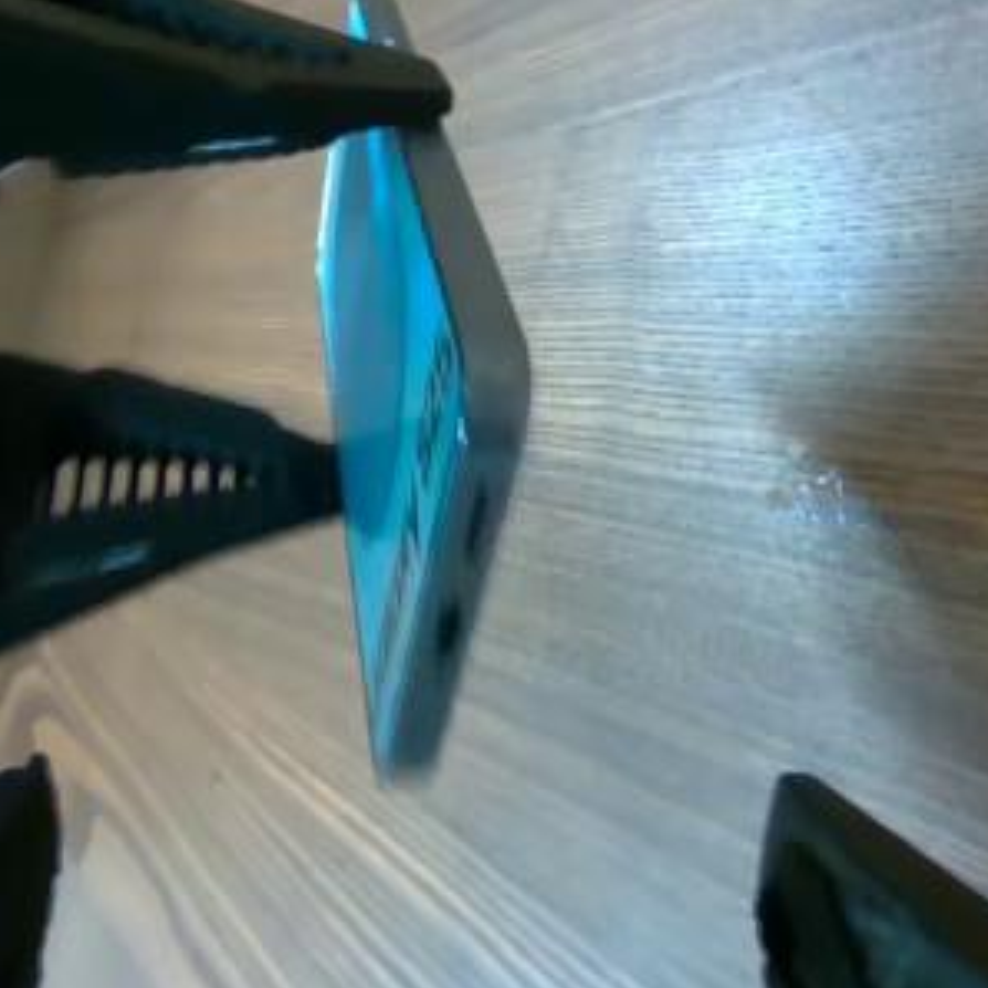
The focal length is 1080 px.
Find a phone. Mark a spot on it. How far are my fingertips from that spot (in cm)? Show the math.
Where the fingertips would meet: pixel (408, 822), depth ≈ 9.5 cm
Phone: pixel (426, 336), depth ≈ 12.6 cm
Forward = object depth - fingertip depth = 12.6 - 9.5 = 3.1 cm
Right of the fingertips ≈ 0.2 cm
Down from the fingertips ≈ -4.5 cm
Straight-line distance = √(forward² + right² + down²) = √(3.1² + 0.2² + (-4.5)²) = 5.5 cm
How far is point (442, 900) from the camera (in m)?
0.325
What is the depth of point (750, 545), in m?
0.255
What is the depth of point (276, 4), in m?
0.550
